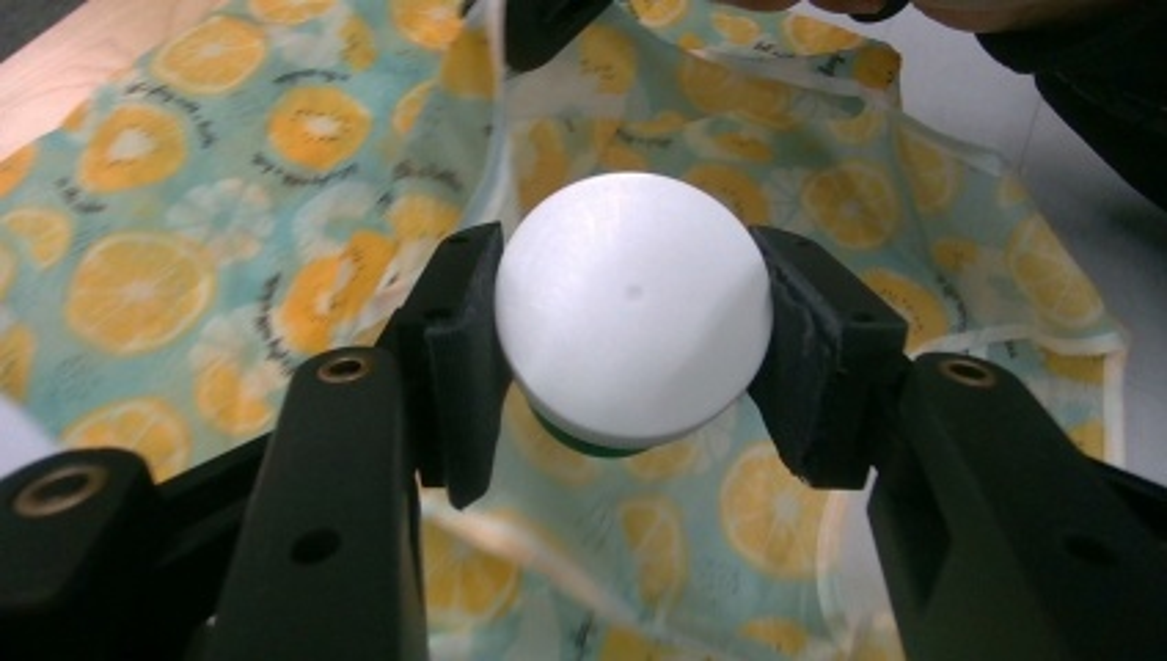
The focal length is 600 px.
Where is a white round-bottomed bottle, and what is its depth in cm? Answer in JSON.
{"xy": [631, 312], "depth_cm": 8.1}
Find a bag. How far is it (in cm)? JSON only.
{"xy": [166, 276], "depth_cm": 24.3}
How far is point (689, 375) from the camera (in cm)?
8.0
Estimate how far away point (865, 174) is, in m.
0.294
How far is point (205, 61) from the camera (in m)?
0.281
